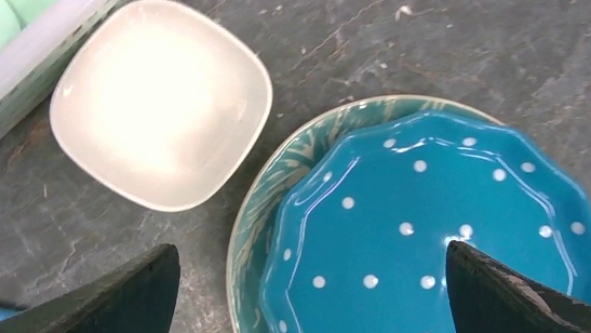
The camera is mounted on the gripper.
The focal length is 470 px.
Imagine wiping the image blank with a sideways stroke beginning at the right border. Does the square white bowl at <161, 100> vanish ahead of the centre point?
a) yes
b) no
b
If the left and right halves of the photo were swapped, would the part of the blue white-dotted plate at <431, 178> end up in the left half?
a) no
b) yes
b
